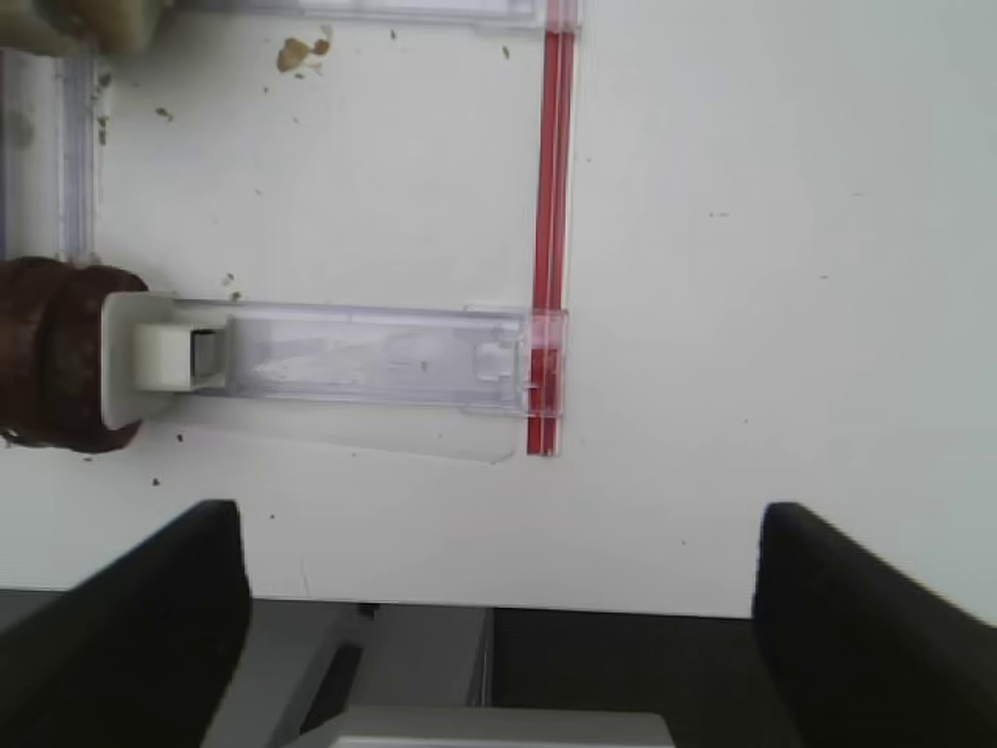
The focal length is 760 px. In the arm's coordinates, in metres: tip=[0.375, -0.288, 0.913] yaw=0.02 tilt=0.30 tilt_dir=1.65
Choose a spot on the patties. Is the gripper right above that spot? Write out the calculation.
Patties: pixel (55, 376)
Spot straight below the gripper: (507, 409)
Gap right in the image ≈ -0.123 m
Gap up in the image ≈ 0.018 m
Image right, in the arm's axes = (cos(yaw), sin(yaw)) = (cos(0.02), sin(0.02)) = (1.000, 0.020)
Image up, in the arm's axes = (-sin(yaw), cos(yaw)) = (-0.020, 1.000)
Move = gap right × image right + gap up × image up = -0.123 × (1.000, 0.020) + 0.018 × (-0.020, 1.000) = (-0.123, 0.016) m
New position = tip + move = (0.375, -0.288) + (-0.123, 0.016) = (0.252, -0.272) m
Distance to move = √((-0.123)² + 0.016²) = 0.124 m
Lined up (within 0.02 m)? 0.124 ≥ 0.02, so no
